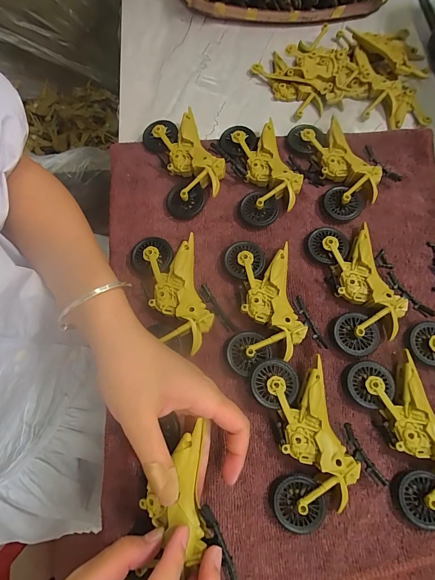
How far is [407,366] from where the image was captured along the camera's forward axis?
0.253 meters

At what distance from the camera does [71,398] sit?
30.8cm

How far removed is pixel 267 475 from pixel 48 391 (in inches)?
8.04

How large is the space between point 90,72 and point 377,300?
790 millimetres

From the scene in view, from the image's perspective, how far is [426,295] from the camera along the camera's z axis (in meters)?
0.288

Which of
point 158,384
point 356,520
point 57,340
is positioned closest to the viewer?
point 158,384

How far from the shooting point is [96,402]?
12.80 inches

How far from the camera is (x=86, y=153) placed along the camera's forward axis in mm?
452

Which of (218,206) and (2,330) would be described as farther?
(218,206)

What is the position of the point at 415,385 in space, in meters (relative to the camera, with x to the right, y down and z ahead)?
(0.153, 0.074, 0.249)

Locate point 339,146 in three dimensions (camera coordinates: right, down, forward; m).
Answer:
(0.121, -0.144, 0.314)

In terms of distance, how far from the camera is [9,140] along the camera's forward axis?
22.1 cm

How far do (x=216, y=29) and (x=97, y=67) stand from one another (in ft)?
1.439

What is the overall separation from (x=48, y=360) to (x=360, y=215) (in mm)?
324

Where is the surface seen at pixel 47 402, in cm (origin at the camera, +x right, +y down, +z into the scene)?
(-15.8, 10.4, 28.0)

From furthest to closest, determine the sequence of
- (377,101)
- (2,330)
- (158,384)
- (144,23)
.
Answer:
(144,23), (377,101), (2,330), (158,384)

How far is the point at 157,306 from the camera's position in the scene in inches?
10.25

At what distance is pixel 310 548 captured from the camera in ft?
0.741

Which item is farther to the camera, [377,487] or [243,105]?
[243,105]

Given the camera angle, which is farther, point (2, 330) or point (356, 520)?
point (356, 520)

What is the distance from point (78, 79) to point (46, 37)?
0.097m

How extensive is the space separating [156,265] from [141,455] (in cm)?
14.9

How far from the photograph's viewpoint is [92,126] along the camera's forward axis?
0.745 m
